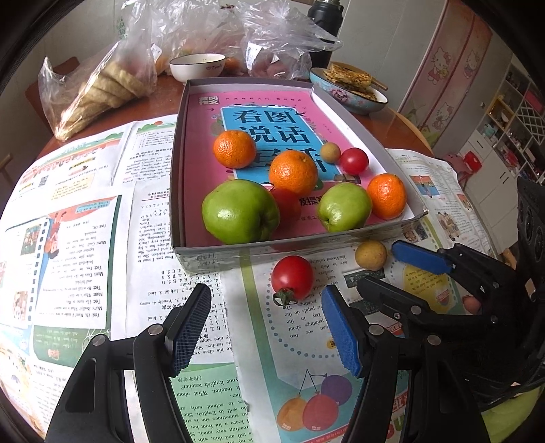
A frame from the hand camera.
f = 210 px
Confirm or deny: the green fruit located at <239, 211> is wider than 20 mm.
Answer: Yep.
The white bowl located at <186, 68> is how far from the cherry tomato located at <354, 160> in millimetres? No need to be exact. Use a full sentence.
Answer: The estimated distance from the white bowl located at <186, 68> to the cherry tomato located at <354, 160> is 329 mm.
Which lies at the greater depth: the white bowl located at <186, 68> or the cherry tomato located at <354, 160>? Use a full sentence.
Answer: Of the white bowl located at <186, 68> and the cherry tomato located at <354, 160>, the camera is farther from the white bowl.
